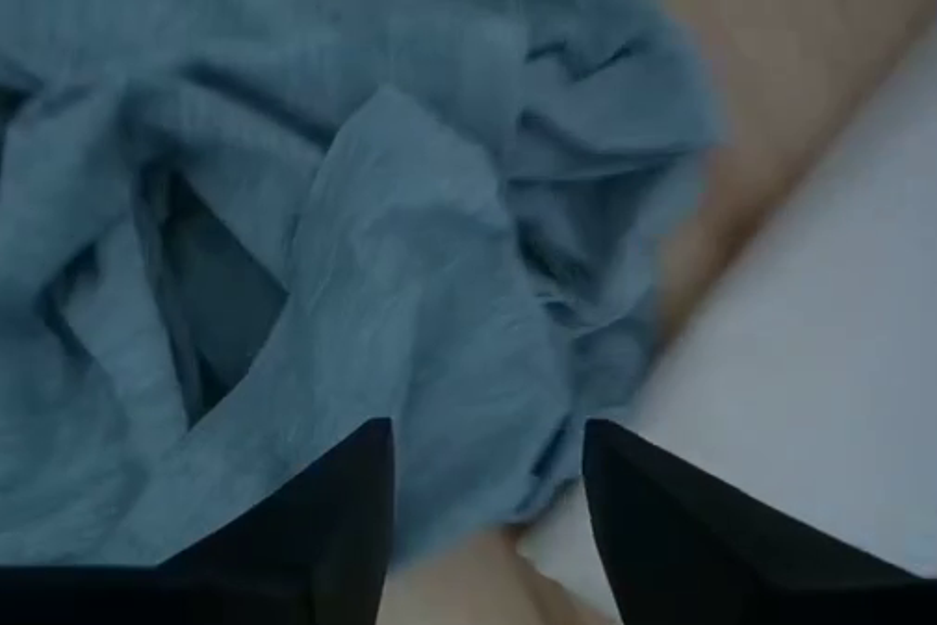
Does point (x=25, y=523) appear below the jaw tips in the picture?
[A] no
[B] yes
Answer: B
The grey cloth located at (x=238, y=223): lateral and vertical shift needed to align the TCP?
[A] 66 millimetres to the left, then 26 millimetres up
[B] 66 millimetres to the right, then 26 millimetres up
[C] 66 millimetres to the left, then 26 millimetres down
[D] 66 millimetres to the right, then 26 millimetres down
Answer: A
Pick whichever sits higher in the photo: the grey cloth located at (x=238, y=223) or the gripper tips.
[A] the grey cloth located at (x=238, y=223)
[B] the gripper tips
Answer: A
